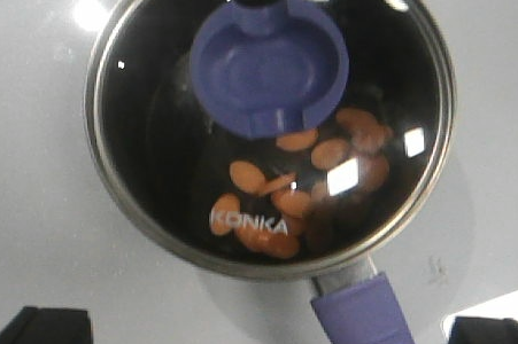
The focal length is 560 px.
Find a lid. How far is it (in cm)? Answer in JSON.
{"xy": [271, 202], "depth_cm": 33.2}
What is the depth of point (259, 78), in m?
0.21
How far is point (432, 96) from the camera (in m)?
0.27
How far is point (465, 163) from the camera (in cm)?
34.6
